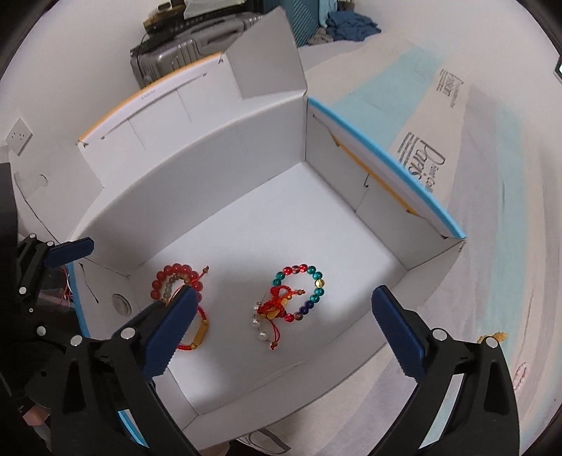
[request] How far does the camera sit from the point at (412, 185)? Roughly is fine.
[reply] 17 cm
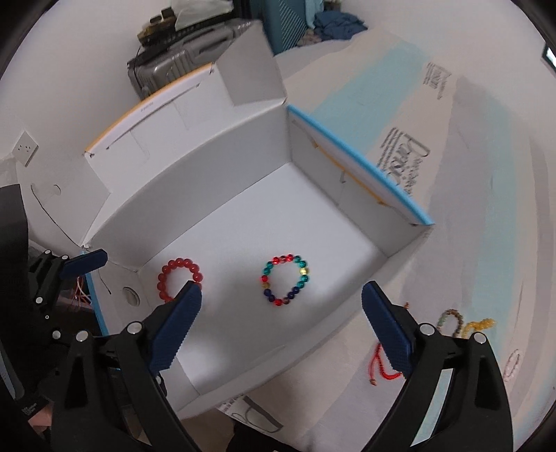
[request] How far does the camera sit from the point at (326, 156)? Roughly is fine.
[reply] 25 cm
